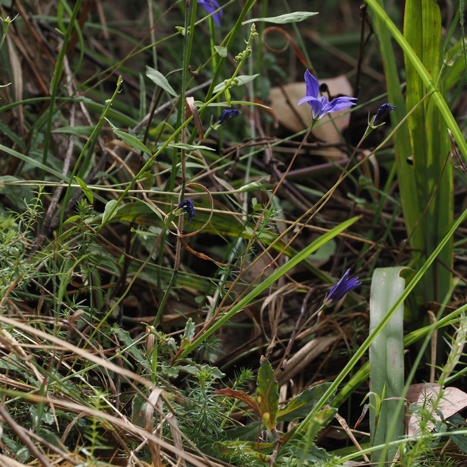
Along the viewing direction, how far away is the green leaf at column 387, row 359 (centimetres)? 35.4 centimetres.
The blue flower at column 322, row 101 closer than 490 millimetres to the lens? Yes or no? yes
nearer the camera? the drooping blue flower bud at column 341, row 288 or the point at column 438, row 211 The drooping blue flower bud at column 341, row 288 is the nearer one.
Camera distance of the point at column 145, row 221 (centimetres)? Around 40.6 centimetres.
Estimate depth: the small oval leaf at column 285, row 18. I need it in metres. I'd estimate 0.347 metres.
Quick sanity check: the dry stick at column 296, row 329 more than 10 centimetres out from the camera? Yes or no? yes
